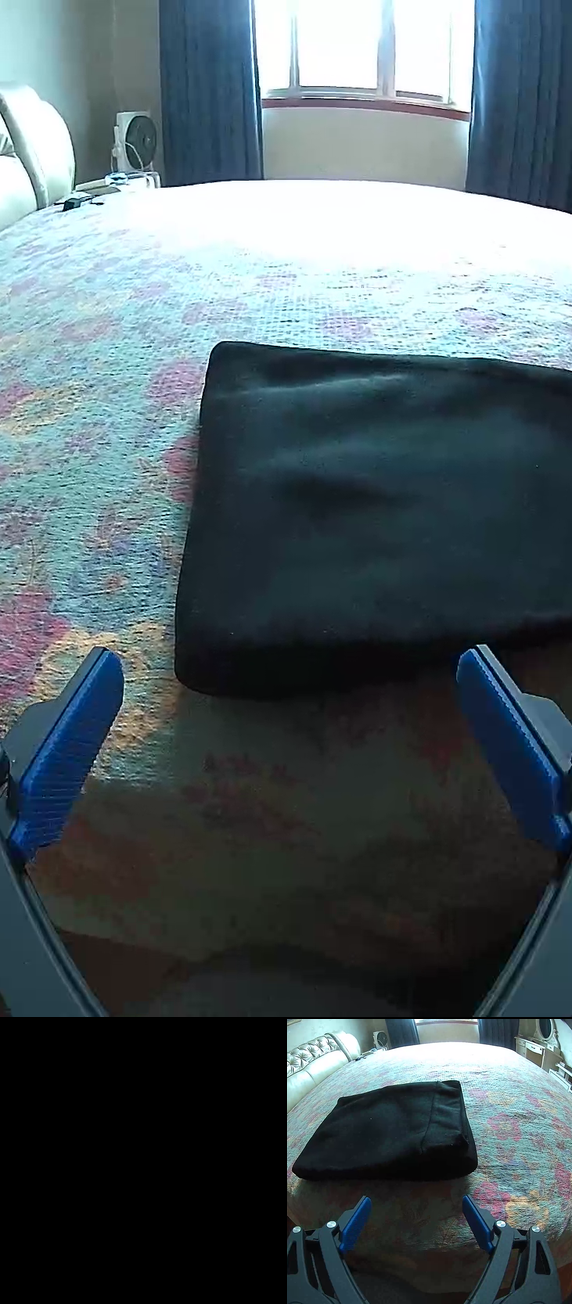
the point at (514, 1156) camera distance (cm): 19
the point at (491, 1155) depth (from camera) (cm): 20
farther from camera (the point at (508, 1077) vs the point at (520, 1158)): point at (508, 1077)
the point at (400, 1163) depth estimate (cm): 15
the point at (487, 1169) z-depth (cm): 18
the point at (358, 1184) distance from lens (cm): 20
